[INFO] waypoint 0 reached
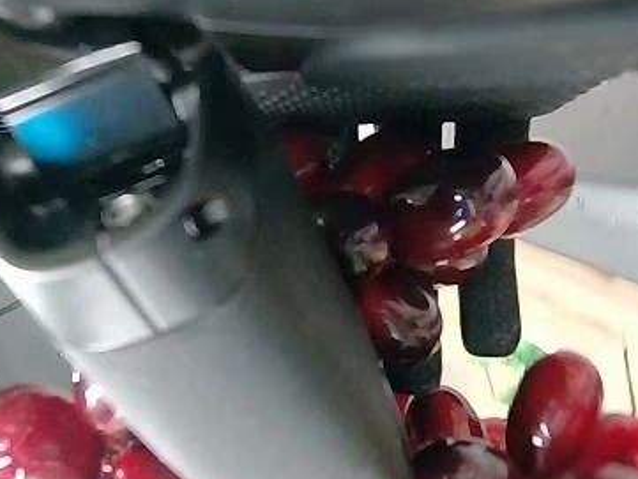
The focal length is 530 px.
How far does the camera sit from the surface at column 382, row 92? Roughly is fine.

3 in

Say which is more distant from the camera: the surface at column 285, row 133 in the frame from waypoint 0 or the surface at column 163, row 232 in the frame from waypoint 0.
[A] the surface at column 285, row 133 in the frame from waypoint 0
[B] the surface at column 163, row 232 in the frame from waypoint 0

A

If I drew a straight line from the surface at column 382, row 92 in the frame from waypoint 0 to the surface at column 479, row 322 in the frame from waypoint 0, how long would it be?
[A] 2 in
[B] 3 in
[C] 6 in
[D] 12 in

B

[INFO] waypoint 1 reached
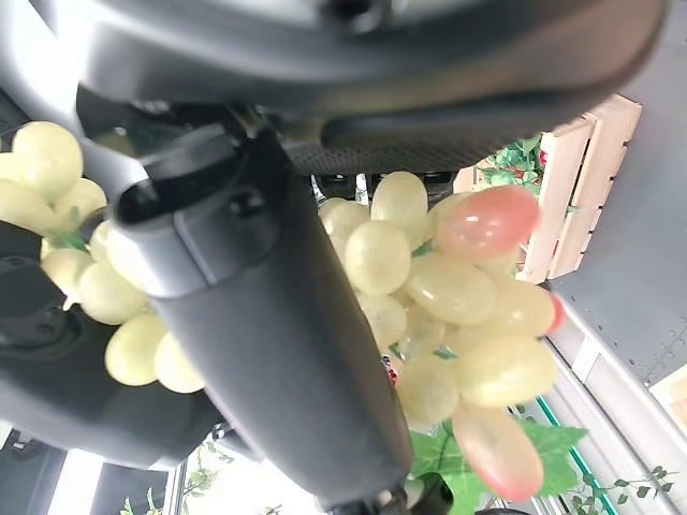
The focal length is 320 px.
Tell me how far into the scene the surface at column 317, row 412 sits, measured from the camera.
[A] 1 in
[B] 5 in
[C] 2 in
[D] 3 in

D

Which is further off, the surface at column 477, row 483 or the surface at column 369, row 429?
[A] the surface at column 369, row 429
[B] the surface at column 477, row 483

B

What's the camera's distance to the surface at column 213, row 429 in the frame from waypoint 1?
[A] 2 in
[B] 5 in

B

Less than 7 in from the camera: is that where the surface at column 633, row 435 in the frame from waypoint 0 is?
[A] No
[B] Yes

B

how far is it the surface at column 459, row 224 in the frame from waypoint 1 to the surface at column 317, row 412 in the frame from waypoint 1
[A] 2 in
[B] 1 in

A

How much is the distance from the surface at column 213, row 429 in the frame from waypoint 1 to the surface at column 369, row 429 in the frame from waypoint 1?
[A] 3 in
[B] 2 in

A

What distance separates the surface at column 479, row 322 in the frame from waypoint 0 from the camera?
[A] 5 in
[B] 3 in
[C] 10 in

A

